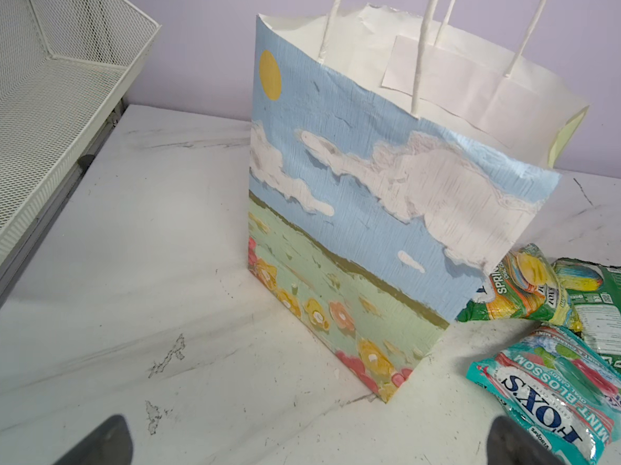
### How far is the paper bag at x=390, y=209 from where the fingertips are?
about 6.3 inches

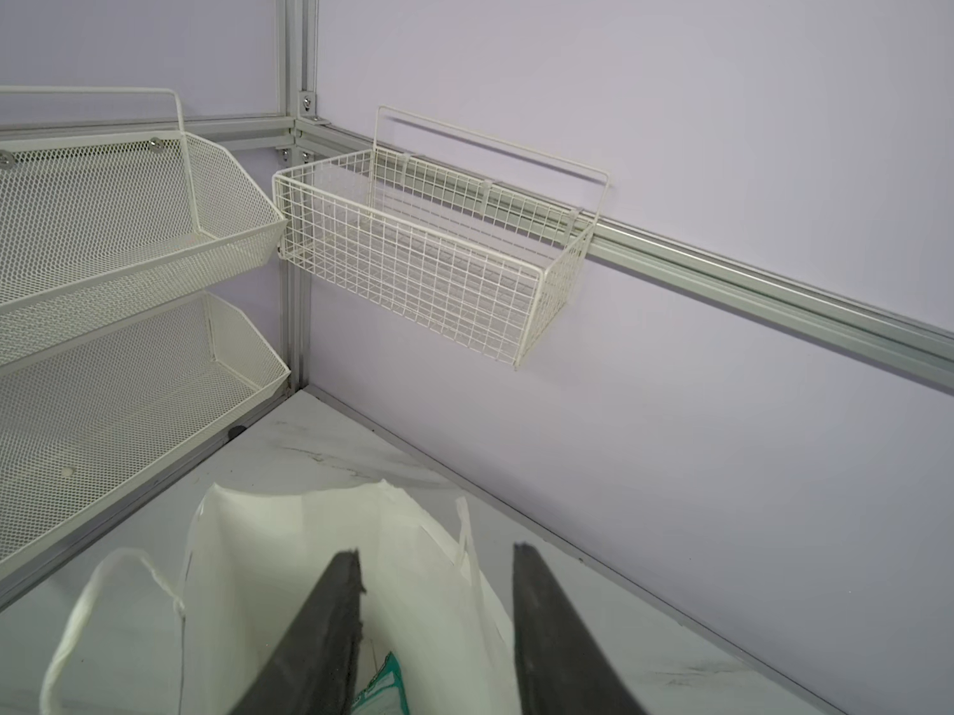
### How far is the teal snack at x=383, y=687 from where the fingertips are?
about 15.4 inches

